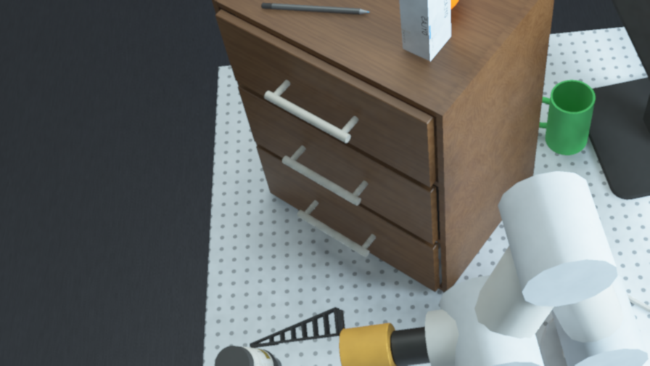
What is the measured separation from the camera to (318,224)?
1.391 meters

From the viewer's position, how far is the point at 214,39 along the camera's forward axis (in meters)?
2.928

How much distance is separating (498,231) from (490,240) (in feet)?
0.069

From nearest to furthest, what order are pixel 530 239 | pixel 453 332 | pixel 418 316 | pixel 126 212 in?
pixel 530 239 → pixel 453 332 → pixel 418 316 → pixel 126 212

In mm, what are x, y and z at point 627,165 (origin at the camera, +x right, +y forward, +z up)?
(476, 1466, 28)

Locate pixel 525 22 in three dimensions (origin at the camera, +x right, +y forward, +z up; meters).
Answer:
(0.238, 1.109, 0.190)

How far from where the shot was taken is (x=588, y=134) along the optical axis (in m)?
1.512

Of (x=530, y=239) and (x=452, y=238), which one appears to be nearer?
(x=530, y=239)

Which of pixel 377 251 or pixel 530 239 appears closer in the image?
pixel 530 239

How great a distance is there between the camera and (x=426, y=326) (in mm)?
1093

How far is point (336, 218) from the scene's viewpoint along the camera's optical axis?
4.647ft

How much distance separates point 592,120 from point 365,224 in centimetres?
43.9

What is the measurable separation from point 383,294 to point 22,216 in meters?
1.556

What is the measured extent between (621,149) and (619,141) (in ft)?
0.056

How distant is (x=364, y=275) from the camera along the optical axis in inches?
56.11

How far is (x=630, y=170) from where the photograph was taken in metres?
1.460

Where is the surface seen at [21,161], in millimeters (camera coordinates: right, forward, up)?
(-894, 2750, 63)

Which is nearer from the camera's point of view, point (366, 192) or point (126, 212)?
point (366, 192)

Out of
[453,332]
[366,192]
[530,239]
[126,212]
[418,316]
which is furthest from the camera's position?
[126,212]

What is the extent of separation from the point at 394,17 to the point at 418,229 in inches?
11.77

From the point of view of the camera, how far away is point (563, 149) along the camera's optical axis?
1.490 metres

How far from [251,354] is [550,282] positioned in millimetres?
377

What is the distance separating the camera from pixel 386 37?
1105 mm
